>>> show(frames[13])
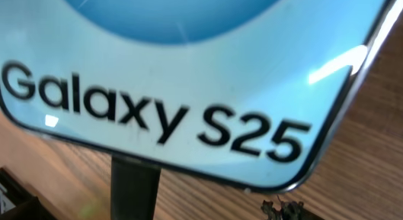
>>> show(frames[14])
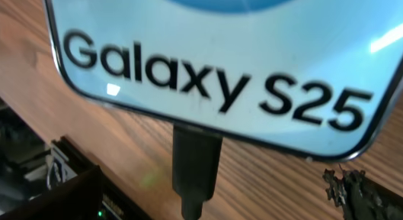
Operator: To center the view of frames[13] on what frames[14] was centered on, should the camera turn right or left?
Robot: left
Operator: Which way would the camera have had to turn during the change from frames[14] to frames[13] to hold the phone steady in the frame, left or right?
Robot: left
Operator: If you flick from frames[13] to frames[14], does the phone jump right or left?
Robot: right
